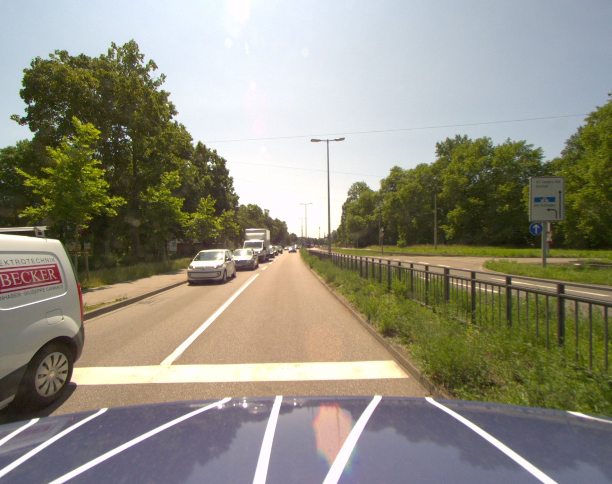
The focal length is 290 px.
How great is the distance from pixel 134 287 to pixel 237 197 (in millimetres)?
40230

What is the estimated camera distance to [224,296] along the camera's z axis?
9.69 m

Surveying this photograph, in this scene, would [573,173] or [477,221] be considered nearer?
[573,173]

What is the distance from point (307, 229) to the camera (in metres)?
51.2

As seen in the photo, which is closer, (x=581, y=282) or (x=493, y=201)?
(x=581, y=282)

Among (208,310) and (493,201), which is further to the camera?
(493,201)

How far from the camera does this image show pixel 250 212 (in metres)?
77.1

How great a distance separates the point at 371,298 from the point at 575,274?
417 inches

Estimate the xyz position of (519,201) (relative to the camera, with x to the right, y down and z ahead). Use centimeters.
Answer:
(3963, -756, 5931)

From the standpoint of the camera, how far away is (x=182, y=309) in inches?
304

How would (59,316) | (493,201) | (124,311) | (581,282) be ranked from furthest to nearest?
(493,201) > (581,282) > (124,311) > (59,316)

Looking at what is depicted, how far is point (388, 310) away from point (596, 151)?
159ft

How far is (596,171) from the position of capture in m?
39.5

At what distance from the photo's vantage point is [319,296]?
373 inches

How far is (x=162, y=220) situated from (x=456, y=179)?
62964 mm

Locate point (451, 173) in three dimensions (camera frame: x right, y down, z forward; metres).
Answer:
(32.11, -15.36, 69.79)

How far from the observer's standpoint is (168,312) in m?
7.51

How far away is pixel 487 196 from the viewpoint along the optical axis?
208 feet

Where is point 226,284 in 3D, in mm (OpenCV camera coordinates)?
(-3673, 1924, 12925)

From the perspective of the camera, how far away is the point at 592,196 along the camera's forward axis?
39930 millimetres

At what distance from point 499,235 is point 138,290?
6340 centimetres

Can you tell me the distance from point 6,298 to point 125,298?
7.22 metres

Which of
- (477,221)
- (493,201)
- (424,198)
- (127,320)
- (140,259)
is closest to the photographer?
(127,320)
